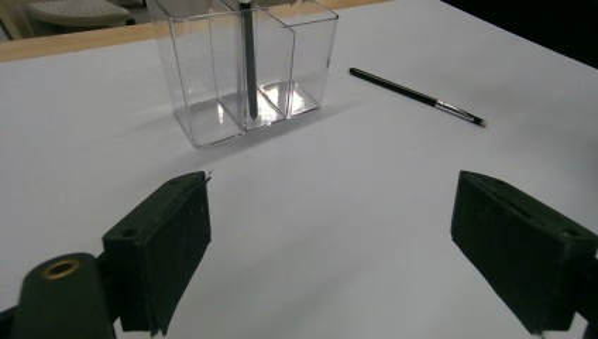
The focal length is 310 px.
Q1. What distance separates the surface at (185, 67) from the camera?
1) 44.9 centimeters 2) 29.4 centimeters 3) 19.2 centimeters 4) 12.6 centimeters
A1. 3) 19.2 centimeters

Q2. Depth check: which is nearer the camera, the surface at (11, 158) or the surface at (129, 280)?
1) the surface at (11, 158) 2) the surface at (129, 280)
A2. 2) the surface at (129, 280)

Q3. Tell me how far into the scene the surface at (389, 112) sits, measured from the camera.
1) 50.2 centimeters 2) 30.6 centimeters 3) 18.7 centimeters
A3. 2) 30.6 centimeters

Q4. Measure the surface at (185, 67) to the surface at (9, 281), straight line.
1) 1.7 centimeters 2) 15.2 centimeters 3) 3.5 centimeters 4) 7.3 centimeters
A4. 2) 15.2 centimeters

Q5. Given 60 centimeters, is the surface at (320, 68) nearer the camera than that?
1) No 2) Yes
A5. 2) Yes

